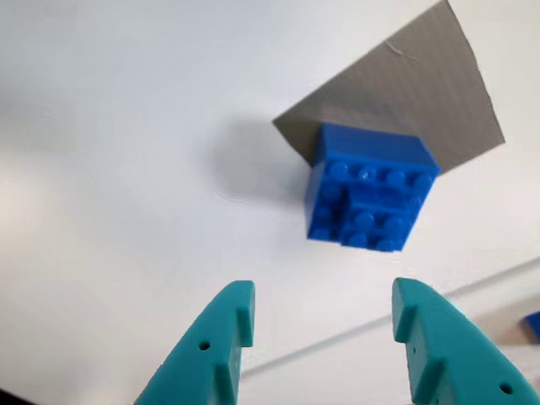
the surface at <161, 95> distance from lens (centimeters): 9.5
the blue Lego brick at pixel <367, 195> camera distance (centimeters): 8.8
lens-to-surface at <344, 51> distance (centimeters): 8.8
